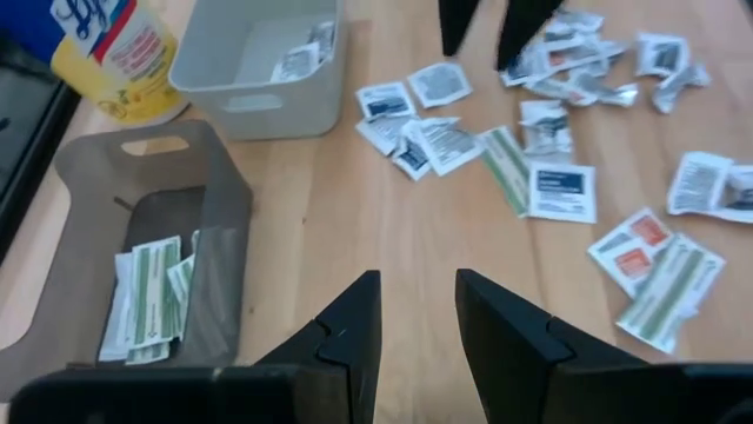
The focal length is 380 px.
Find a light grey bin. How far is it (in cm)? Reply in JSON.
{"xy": [244, 31], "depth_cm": 44.7}
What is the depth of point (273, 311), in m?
0.304
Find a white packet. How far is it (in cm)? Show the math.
Location: (440, 86)
Endpoints: (417, 95), (464, 73)
Size in pixels = √((464 − 417)² + (95 − 73)²) = 52 px
Real size ≈ 5.3 cm
Distance from the camera = focal length × real size / size in pixels = 380 × 5.3 / 52 = 38.7 cm
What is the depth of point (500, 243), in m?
0.302
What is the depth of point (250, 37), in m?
0.449
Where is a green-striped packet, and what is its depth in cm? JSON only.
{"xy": [675, 287], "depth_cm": 26.5}
